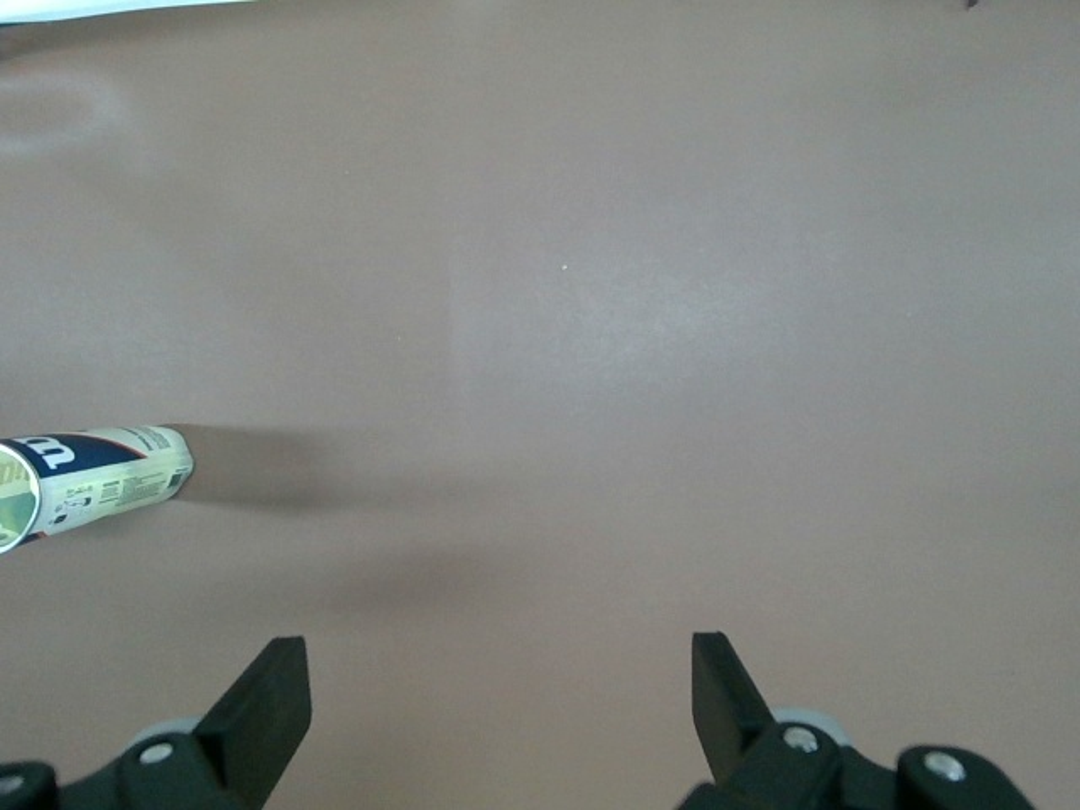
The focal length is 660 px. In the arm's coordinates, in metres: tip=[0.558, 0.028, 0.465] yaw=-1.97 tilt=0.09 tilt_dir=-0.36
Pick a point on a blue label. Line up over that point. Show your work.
Blue label: at (58, 454)
Spot straight below the gripper: (530, 459)
Error right in the picture ~ -0.331 m
Error up in the picture ~ 0.024 m
Picture right, in the arm's axes = (cos(yaw), sin(yaw)) = (cos(-1.97), sin(-1.97)) = (-0.389, -0.921)
Picture up, in the arm's axes = (-sin(yaw), cos(yaw)) = (0.921, -0.389)
Move = error right * picture right + error up * picture up = -0.331 * (-0.389, -0.921) + 0.024 * (0.921, -0.389) = (0.151, 0.296) m
Goal = tip + move = (0.558, 0.028) + (0.151, 0.296) = (0.709, 0.324) m
Length of the move = sqrt(0.151**2 + 0.296**2) = 0.332 m
Already lined up (within 0.02 m)? 0.332 >= 0.02, so no
